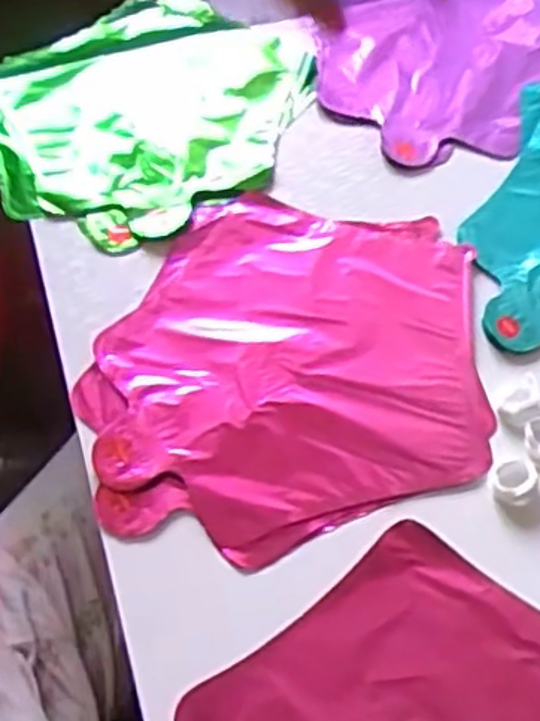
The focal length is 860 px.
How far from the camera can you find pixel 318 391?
1.754 ft

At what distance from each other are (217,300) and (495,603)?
0.830 ft

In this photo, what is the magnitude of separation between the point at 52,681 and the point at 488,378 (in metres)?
0.379

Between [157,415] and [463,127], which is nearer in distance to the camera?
[157,415]

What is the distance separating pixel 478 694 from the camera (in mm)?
450

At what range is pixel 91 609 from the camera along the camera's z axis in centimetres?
69.1

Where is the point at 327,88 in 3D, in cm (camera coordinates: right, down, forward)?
(4.5, -21.4, 66.3)

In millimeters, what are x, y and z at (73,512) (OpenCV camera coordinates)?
(-154, 119, 706)

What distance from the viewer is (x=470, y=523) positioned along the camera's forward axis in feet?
1.614

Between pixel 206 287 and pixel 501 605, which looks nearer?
pixel 501 605

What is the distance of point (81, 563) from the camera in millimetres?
707

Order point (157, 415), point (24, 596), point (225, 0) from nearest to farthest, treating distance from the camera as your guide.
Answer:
point (157, 415), point (24, 596), point (225, 0)

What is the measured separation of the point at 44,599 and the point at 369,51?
19.49 inches

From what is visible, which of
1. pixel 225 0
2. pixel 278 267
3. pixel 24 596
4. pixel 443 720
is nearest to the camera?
pixel 443 720

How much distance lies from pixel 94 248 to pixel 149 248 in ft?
0.127

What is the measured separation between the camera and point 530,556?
19.09 inches

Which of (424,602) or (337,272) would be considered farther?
(337,272)

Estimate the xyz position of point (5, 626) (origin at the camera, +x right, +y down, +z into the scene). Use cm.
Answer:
(-18.9, 18.9, 64.9)

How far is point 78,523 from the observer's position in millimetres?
707

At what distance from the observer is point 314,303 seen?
1.854 ft

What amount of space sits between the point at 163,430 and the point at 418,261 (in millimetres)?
208

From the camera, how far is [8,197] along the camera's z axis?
2.031 ft

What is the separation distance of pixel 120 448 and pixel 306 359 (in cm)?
12.5
